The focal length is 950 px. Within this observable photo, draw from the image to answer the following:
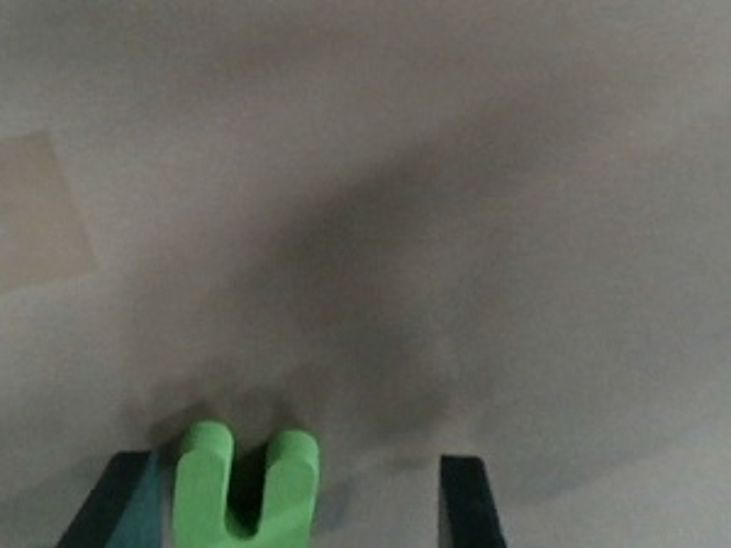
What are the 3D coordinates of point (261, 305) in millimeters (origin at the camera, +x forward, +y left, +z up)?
(153, 17, -5)

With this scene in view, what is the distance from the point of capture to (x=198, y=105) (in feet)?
0.454

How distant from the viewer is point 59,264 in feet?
0.486

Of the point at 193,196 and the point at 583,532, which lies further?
the point at 583,532

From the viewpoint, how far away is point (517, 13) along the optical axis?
0.134 m

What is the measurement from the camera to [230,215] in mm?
146

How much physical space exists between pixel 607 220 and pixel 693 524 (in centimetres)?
6.2

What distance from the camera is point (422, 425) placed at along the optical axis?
6.42 inches

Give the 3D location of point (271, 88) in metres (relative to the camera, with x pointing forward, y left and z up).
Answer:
(0.138, 0.014, 0.028)

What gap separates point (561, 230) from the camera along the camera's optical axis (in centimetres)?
14.9

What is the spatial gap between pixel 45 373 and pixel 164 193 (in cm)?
3.8

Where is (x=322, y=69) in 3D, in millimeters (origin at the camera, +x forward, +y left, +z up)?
(137, 6, 30)

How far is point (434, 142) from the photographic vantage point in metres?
0.142

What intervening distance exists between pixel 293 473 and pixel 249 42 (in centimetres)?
6.9

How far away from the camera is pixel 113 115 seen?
13.9 cm

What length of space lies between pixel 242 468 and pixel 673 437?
0.074 m

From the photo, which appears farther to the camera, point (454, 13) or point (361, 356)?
point (361, 356)

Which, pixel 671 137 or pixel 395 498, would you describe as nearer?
pixel 671 137

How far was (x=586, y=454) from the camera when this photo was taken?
16.7 centimetres
